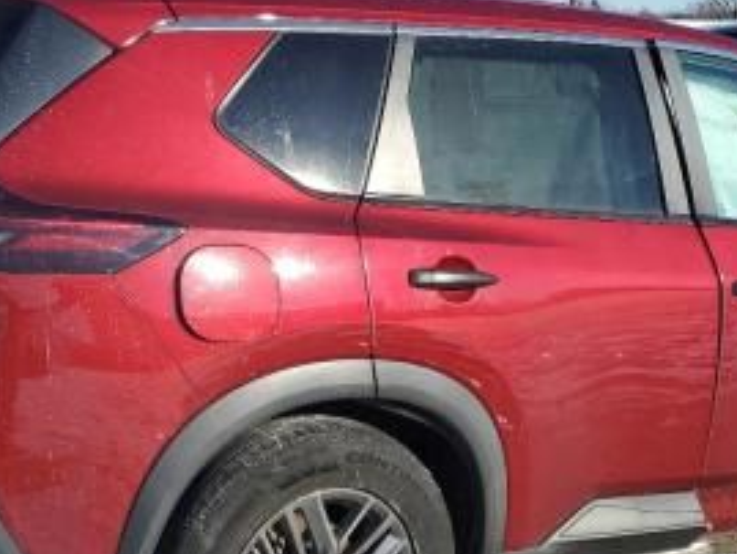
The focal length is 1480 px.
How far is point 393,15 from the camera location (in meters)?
3.52

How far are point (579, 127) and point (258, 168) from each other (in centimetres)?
97

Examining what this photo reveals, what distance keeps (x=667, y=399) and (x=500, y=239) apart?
66 cm

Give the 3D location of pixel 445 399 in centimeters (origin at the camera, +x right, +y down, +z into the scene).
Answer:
(17, 27, 333)

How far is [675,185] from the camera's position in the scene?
387 cm

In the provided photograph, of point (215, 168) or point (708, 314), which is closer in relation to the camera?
point (215, 168)

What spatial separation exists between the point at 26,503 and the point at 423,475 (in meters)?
0.90

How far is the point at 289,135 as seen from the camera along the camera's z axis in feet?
10.7

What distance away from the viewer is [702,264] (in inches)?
149

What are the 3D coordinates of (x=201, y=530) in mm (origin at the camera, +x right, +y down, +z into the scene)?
(-349, 530, 3103)

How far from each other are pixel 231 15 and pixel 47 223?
661 millimetres

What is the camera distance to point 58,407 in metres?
2.95

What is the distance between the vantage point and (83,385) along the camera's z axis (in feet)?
9.69

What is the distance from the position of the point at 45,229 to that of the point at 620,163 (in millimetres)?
1560

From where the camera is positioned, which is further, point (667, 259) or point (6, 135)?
point (667, 259)

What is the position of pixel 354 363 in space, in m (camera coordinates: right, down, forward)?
(-0.03, 0.19, 3.21)

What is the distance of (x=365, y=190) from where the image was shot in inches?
131

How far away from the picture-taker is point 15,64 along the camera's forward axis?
3108 millimetres

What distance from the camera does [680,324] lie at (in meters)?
3.72

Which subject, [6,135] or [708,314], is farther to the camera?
[708,314]

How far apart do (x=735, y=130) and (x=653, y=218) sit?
492mm
